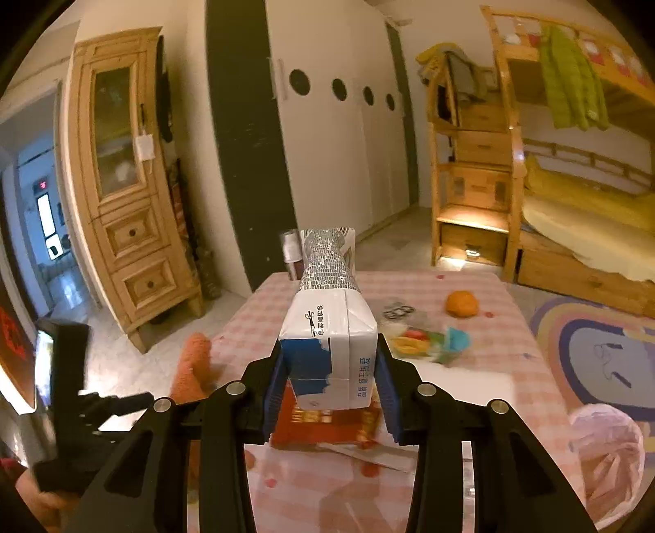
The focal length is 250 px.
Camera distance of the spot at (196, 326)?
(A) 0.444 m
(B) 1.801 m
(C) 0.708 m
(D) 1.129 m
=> (D) 1.129 m
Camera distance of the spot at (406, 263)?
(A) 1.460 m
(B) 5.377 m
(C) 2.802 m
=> (A) 1.460 m
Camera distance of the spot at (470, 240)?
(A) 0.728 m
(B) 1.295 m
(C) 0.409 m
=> (B) 1.295 m
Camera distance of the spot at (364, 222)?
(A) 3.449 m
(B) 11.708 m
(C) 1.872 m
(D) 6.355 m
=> (C) 1.872 m
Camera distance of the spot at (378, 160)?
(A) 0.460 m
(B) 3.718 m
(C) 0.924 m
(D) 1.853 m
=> (D) 1.853 m
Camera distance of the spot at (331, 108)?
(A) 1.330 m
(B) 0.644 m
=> (A) 1.330 m
